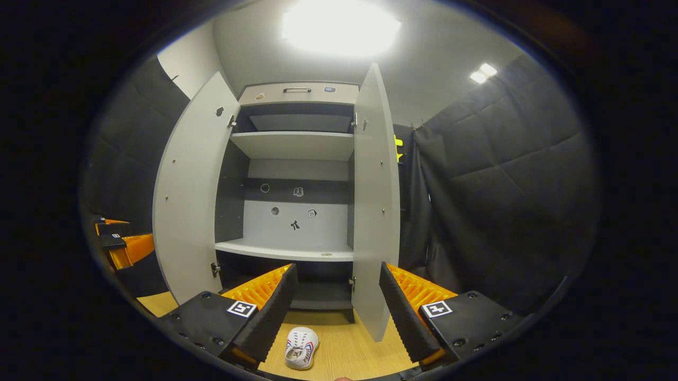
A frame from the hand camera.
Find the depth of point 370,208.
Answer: 35.2 centimeters
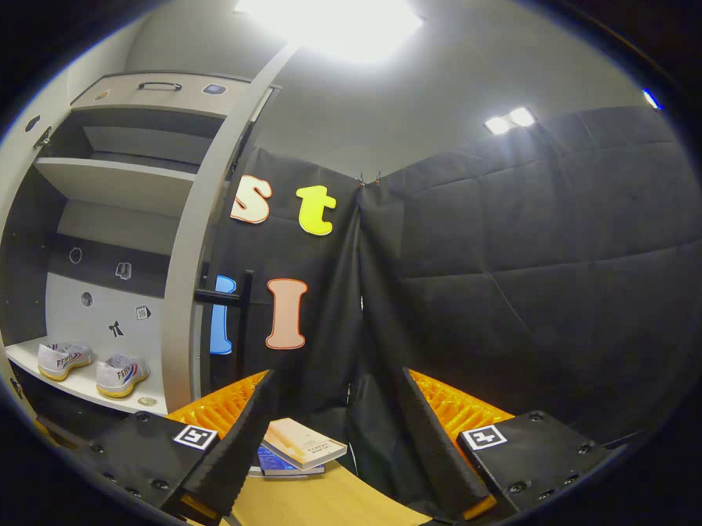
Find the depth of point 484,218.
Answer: 66.3 centimeters
